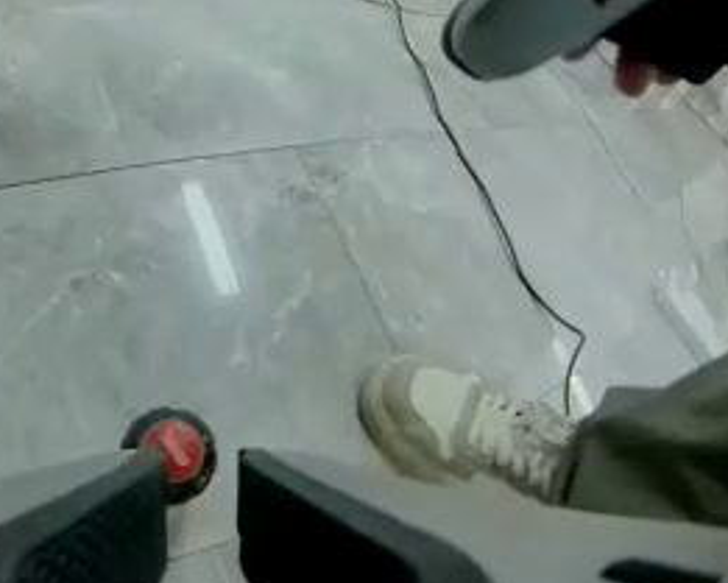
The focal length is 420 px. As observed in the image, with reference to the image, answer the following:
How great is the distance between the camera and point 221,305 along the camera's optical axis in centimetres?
40.6

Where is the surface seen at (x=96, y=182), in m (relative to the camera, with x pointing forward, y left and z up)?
(0.394, 0.292, 0.121)

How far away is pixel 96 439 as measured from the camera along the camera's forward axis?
302mm

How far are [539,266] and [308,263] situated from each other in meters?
0.365

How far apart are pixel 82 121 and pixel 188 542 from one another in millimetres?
491

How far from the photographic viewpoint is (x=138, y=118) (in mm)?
455

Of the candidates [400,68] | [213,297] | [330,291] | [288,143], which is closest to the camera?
[213,297]

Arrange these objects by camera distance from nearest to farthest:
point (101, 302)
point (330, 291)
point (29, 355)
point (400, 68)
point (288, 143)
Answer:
1. point (29, 355)
2. point (101, 302)
3. point (330, 291)
4. point (288, 143)
5. point (400, 68)

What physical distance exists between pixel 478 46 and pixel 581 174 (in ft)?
2.774

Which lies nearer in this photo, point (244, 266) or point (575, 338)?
point (244, 266)

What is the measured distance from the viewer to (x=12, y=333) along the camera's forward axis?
295 mm

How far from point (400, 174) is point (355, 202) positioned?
0.332ft

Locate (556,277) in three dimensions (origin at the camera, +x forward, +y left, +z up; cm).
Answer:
(65.6, -28.8, 1.7)

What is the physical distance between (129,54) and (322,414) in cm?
56.6

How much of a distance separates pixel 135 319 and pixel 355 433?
241 mm

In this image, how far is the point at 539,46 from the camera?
107 millimetres

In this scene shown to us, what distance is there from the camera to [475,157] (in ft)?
2.312

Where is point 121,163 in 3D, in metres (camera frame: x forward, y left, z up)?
(0.418, 0.275, 0.151)

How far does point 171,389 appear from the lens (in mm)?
351

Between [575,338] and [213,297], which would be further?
[575,338]

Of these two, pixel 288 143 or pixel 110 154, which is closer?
pixel 110 154

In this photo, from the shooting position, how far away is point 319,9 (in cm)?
75.5

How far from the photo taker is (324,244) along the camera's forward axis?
19.51 inches
